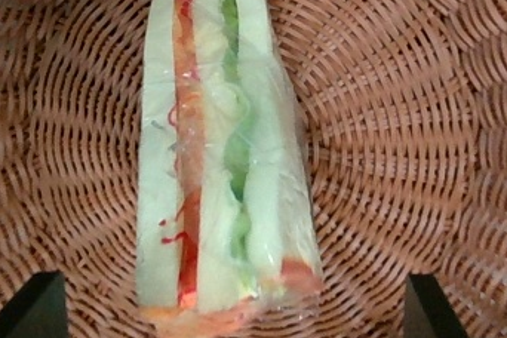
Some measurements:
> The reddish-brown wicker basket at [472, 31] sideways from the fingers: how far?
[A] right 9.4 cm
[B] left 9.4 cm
A
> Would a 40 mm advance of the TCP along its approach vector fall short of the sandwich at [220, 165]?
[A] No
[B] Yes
A
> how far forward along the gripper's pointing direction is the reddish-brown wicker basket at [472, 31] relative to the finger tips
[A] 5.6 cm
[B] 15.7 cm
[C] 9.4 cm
C
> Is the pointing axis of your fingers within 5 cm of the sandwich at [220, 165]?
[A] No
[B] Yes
B
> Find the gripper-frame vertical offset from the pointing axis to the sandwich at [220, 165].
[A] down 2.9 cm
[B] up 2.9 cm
B
